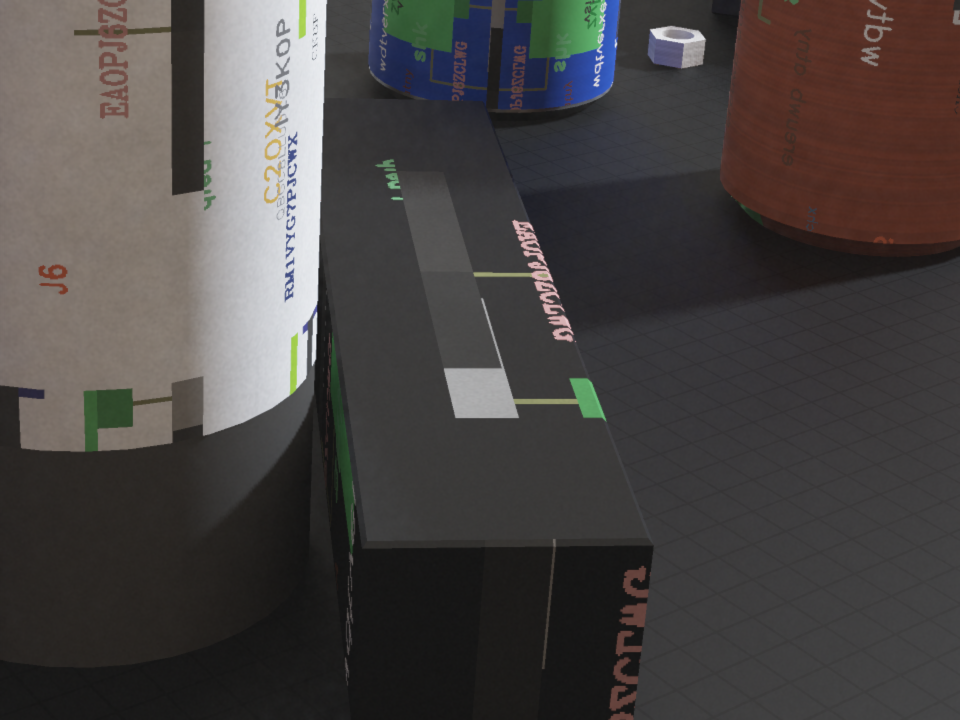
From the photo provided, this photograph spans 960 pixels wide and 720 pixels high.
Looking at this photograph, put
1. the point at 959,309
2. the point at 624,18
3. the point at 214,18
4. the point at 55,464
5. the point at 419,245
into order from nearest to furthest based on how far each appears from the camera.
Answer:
the point at 214,18
the point at 55,464
the point at 419,245
the point at 959,309
the point at 624,18

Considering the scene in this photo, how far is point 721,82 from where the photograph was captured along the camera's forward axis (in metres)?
0.622

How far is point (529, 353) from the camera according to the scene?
354 millimetres

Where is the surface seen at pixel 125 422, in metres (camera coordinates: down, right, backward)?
(0.010, -0.054, -0.305)

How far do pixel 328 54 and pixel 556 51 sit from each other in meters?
0.089

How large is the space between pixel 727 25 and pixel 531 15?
140 millimetres

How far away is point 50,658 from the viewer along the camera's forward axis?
0.322m

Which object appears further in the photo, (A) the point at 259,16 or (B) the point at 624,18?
(B) the point at 624,18

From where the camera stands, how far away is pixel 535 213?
51.4cm

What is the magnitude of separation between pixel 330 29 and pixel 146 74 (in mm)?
370

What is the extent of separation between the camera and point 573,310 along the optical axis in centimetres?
46.1

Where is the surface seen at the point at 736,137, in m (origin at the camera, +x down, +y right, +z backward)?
(-0.057, 0.066, -0.511)

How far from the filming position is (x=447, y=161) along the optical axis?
439 mm

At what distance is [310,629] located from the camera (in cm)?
33.7

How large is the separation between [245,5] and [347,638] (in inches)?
4.04

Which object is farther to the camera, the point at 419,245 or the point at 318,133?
the point at 419,245

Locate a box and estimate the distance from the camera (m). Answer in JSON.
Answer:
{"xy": [463, 438], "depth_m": 0.324}

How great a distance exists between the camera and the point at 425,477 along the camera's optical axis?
312 mm
